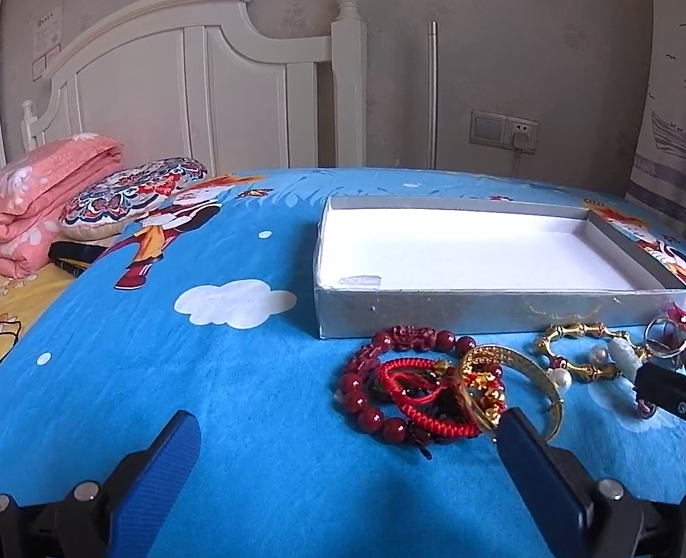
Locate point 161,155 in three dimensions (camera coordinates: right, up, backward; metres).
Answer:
(-0.585, 0.410, -1.036)

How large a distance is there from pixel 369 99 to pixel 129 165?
0.84 meters

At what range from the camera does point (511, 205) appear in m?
0.34

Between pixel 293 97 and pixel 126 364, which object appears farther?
pixel 293 97

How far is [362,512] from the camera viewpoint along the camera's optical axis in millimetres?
118

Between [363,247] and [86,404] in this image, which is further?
[363,247]

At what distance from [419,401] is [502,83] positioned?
900 mm

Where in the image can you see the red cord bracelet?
(411, 385)

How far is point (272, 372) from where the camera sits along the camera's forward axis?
18.8 cm

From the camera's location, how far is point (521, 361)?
0.567 feet

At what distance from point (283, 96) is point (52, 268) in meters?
0.76

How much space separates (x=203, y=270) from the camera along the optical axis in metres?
0.29

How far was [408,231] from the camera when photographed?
332mm

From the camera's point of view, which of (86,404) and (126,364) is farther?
(126,364)

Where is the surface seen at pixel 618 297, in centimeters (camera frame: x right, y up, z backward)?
(18.5, -0.8, -19.4)

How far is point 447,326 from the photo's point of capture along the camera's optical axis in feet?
0.68

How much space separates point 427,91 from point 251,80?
46.6 cm

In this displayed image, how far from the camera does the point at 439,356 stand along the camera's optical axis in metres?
0.20
